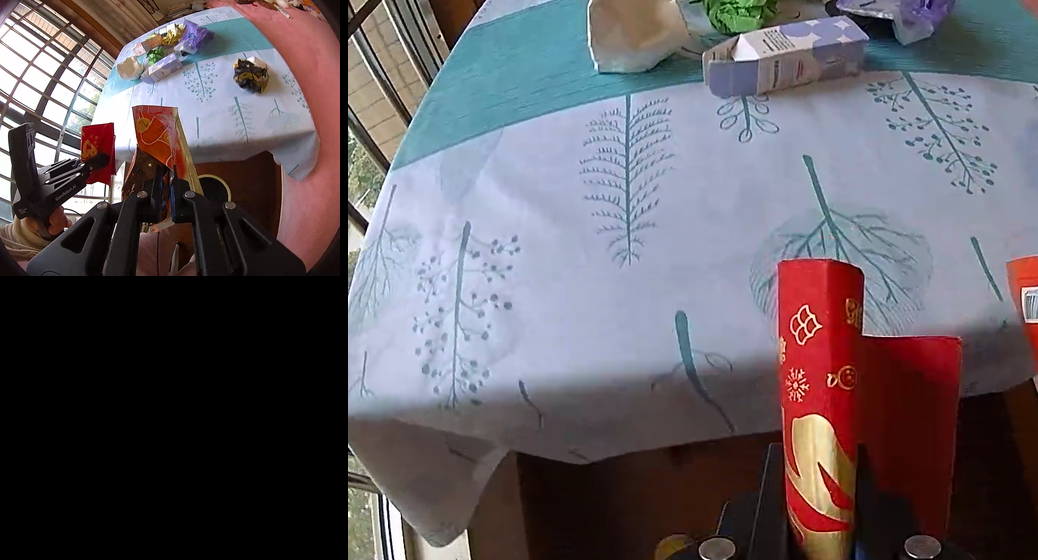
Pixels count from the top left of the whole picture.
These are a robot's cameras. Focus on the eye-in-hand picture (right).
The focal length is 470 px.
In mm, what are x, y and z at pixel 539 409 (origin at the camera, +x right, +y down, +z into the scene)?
(-82, 63, 226)

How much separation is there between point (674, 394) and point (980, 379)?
19.4 cm

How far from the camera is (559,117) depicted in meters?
0.314

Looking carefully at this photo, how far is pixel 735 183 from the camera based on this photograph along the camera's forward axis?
25.8 centimetres

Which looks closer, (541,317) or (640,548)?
(541,317)

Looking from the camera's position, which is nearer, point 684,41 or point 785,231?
point 785,231

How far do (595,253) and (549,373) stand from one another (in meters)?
0.068

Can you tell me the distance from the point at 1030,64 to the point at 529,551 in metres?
0.969

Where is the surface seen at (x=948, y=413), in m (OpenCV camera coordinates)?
(0.058, 0.030, 0.092)

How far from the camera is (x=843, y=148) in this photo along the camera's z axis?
26.3cm

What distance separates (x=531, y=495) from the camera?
29.90 inches

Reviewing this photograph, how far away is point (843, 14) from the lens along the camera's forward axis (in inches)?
12.77

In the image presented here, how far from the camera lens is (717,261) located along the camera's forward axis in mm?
235

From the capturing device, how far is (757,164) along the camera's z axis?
0.264m

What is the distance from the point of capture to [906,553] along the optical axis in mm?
61

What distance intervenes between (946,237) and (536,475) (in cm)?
82.7

